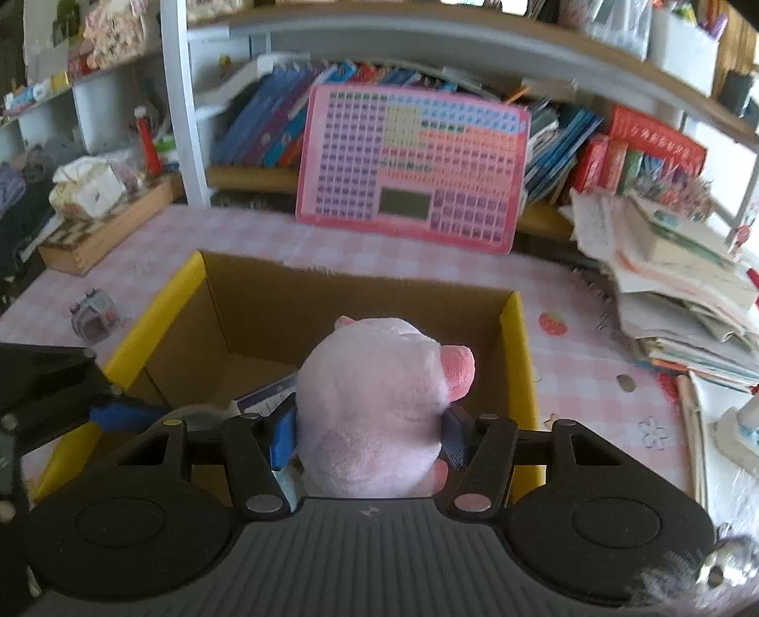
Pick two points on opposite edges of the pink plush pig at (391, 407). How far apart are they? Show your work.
True span ≈ 5.1 cm
Edge pixels: (296, 406), (446, 409)
Span in the image = √((446 − 296)² + (409 − 406)²) = 150 px
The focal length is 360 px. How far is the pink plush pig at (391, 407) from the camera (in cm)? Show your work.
Distance from the camera = focal length × true span / span in the image = 360 × 5.1 / 150 = 12.2 cm
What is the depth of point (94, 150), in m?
0.628
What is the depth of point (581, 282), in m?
0.440
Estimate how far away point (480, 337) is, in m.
0.252
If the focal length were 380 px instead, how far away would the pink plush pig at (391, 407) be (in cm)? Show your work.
Distance from the camera = focal length × true span / span in the image = 380 × 5.1 / 150 = 12.9 cm
